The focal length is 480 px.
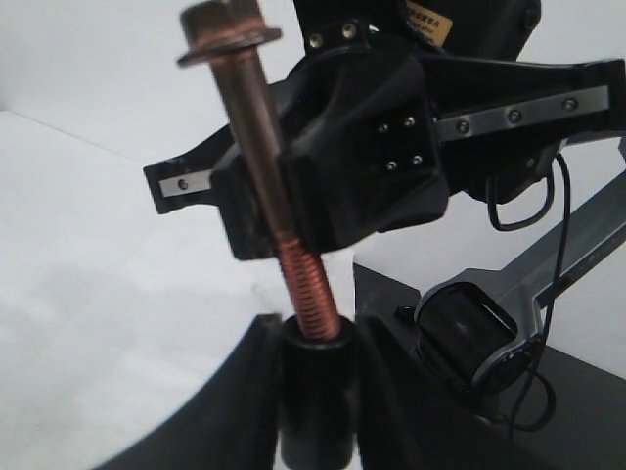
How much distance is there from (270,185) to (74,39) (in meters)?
0.68

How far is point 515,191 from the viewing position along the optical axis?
26.4 centimetres

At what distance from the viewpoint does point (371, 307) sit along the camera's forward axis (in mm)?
625

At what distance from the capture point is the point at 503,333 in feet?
1.28

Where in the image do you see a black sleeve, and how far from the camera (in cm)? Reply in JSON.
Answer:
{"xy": [315, 393], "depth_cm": 10.1}

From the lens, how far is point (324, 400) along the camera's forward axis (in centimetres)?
10.1

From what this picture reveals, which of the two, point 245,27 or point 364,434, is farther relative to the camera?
point 364,434

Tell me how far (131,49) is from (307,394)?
64.5 centimetres

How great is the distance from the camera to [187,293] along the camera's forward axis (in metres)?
0.54

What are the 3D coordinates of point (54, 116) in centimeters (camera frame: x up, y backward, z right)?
(14.2, -70.8, -37.7)

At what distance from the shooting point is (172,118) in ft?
2.21

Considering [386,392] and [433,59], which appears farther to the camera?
[433,59]

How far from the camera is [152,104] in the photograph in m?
0.67

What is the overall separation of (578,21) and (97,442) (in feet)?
1.92

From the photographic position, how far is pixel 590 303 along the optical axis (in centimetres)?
70.4

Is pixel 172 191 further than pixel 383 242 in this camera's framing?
No

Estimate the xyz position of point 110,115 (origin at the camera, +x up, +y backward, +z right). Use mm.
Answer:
(140, -690, -289)

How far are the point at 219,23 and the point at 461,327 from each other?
378 millimetres
